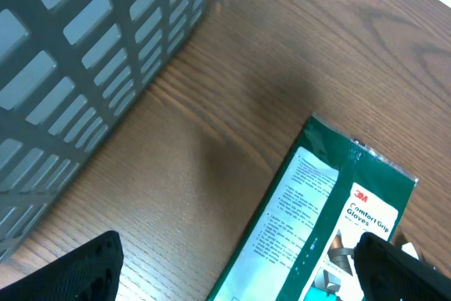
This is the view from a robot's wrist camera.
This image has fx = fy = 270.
Which way should the end effector shift to line up with the green packet, left or right?
[A] right
[B] left
A
Advance the TCP 0.32 m along its approach direction: would it remain short of the green packet?
[A] No
[B] Yes
A
